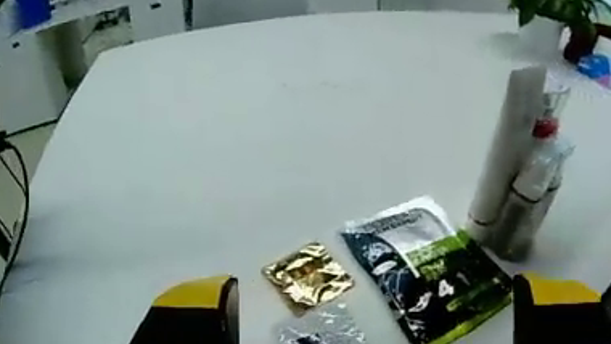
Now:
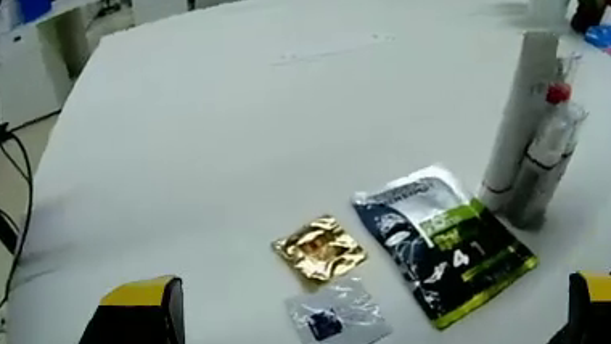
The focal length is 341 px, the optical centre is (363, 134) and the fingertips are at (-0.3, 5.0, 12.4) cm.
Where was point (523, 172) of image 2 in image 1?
[509, 205]
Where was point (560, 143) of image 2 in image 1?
[545, 178]
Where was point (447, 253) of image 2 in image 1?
[433, 283]
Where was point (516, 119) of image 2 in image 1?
[503, 153]
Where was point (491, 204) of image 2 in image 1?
[477, 236]
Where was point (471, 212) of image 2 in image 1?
[458, 244]
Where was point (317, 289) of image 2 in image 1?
[304, 314]
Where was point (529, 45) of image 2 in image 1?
[516, 81]
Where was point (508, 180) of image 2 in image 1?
[494, 213]
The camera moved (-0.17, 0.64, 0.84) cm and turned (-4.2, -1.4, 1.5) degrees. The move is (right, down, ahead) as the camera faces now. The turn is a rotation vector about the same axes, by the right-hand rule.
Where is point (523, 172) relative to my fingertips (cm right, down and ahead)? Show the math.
Same point in image 1: (509, 205)
Lens distortion: too large to triangulate
Depth by eye: about 27.8 cm
Right of the camera: about 14.2 cm
Down from the camera: about 3.4 cm
From the fingertips = (right, down, depth) - fingertips = (14.2, 3.4, 27.8) - (-0.3, 5.0, 12.4) = (14.5, -1.6, 15.4) cm
Would the fingertips close on that exact spot? no
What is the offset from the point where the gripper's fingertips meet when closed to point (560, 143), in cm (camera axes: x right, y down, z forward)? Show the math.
Same point in image 1: (545, 178)
Lens distortion: too large to triangulate
Depth by eye: about 24.6 cm
Right of the camera: about 16.1 cm
Down from the camera: about 0.7 cm
From the fingertips = (right, down, depth) - fingertips = (16.1, 0.7, 24.6) - (-0.3, 5.0, 12.4) = (16.4, -4.3, 12.2) cm
Would the fingertips close on that exact spot? no
